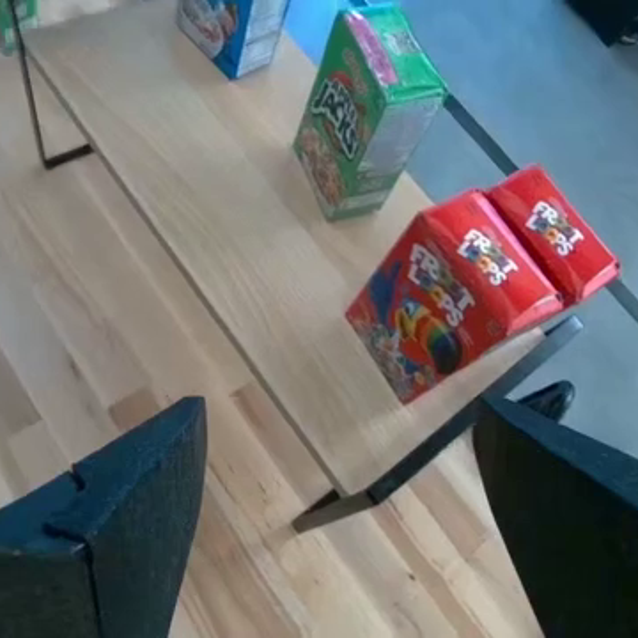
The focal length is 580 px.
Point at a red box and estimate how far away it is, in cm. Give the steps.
Pixel: (456, 293)
Endpoints: (405, 233), (482, 352)
Size in the image = √((482 - 405)² + (352 - 233)²) = 142 px
True size ≈ 7.2 cm
Distance from the camera = focal length × true size / size in the image = 580 × 7.2 / 142 = 29.4 cm
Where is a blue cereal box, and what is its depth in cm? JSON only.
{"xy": [233, 27], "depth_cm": 41.2}
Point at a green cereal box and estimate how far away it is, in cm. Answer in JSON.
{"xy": [378, 94], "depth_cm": 31.8}
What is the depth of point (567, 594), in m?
0.076
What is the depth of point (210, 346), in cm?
51.2
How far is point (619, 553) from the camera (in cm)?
6.5
